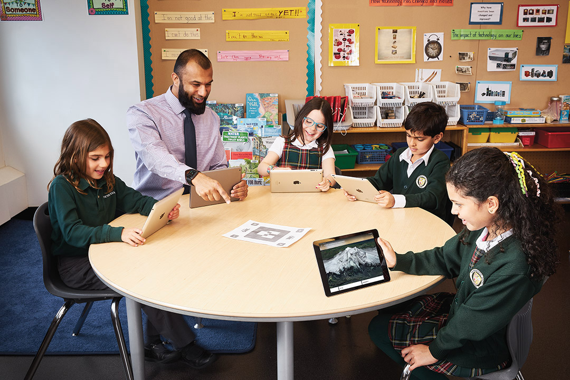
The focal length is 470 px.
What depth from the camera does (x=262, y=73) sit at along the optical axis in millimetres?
3990

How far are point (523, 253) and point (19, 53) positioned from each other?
3.91 meters

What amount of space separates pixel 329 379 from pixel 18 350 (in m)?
1.46

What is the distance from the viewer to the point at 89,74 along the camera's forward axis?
374cm

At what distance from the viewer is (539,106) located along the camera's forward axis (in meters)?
4.23

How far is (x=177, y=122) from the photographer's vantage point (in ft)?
7.99

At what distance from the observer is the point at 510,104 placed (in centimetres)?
422

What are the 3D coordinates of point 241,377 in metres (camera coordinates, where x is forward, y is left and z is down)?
(2.02, 0.19, 0.81)

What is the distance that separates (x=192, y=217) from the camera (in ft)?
6.64

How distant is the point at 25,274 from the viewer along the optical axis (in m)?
3.00

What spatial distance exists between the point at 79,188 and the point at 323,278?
111cm

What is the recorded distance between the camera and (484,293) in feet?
4.29

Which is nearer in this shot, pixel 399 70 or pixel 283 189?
pixel 283 189

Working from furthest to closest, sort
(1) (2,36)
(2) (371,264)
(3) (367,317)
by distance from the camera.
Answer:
(1) (2,36) > (3) (367,317) > (2) (371,264)

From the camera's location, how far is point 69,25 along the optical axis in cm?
366

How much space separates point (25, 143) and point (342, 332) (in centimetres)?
312

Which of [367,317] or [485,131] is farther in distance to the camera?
[485,131]

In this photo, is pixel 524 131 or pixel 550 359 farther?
pixel 524 131

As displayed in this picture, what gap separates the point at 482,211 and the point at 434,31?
3.10 m

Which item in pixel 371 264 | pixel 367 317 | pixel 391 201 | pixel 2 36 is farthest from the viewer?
pixel 2 36

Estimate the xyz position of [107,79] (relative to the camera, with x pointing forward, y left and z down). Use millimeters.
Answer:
(3754, 1422, -884)

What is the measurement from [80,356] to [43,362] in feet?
0.52

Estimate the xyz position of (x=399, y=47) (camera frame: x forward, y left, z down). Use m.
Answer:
(4.00, -0.98, -1.22)
